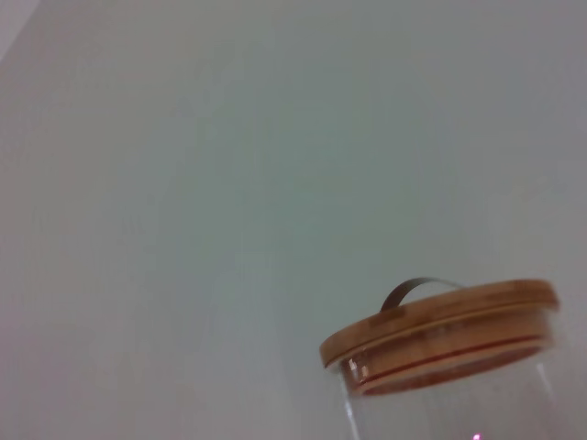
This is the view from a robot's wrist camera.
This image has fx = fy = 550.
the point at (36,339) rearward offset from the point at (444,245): 0.407 meters
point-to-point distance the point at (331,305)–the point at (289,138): 0.190 meters
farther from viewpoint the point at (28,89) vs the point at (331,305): the point at (28,89)
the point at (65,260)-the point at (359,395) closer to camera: the point at (359,395)
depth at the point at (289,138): 0.615 meters
